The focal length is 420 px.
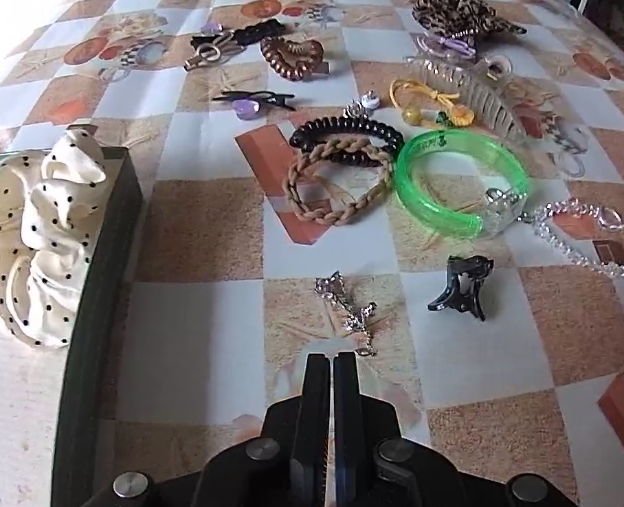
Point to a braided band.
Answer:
[337, 185]

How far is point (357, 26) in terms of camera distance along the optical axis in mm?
355

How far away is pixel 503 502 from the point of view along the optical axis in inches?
2.41

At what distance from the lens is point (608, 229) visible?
221mm

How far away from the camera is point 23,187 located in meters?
0.161

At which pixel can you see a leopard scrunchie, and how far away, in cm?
[458,14], 31.6 cm

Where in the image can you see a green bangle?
(458, 185)

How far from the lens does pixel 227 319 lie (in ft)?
0.599

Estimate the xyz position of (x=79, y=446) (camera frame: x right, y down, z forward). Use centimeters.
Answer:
(-8.5, 6.9, 12.5)

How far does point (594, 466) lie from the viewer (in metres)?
0.141

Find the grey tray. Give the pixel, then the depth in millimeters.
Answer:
[102, 295], 163 millimeters

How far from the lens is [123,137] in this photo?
0.826ft

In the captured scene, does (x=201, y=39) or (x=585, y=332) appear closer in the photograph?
(x=585, y=332)

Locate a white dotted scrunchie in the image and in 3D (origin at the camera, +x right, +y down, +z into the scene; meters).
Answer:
(37, 227), at (-0.116, -0.011, 0.151)

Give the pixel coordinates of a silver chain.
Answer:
(350, 312)

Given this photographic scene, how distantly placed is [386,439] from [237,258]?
5.34 inches

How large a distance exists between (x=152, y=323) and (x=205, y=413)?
4.9 centimetres

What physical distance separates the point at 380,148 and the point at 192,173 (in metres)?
0.109

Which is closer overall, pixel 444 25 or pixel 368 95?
pixel 368 95

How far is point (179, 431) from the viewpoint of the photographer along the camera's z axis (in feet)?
0.500

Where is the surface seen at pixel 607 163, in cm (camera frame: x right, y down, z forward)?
(22.3, -7.0, 26.0)

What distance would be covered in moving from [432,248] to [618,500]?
6.25 inches

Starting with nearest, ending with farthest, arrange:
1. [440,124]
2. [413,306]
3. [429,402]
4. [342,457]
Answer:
[342,457] < [429,402] < [413,306] < [440,124]
